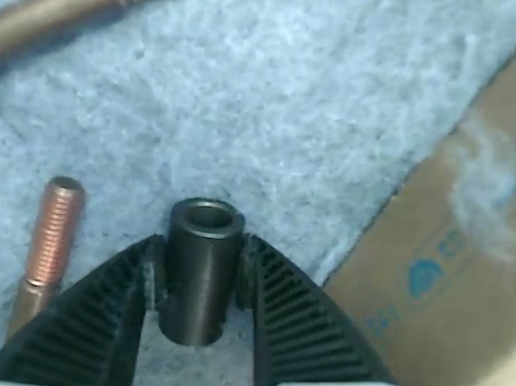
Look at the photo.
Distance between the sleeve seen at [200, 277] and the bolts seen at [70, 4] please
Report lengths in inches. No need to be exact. Straight line: 3 in.
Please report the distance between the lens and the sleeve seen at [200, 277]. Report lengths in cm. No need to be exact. Roughly 11 cm from the viewpoint.
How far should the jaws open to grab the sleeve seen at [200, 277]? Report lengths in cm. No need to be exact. It measures about 2 cm.
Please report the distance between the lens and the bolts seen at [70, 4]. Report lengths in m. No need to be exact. Close to 0.09 m.
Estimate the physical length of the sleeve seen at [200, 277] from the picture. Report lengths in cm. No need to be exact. Somewhere around 4 cm.
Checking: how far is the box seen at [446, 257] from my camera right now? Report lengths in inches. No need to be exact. Maybe 4 in.
